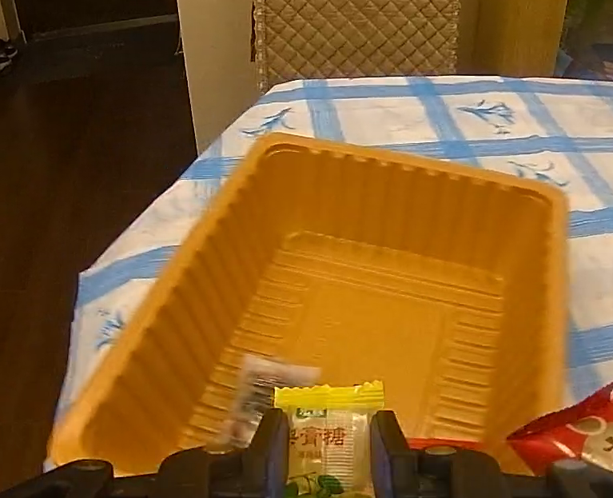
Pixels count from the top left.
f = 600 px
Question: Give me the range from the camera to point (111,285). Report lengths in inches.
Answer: 16 inches

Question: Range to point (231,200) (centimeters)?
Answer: 36 centimeters

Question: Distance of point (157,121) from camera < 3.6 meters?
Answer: Yes

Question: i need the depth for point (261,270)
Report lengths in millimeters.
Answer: 394 millimeters

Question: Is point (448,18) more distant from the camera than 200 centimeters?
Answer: No

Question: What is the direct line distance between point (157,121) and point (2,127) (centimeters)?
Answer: 67 centimeters

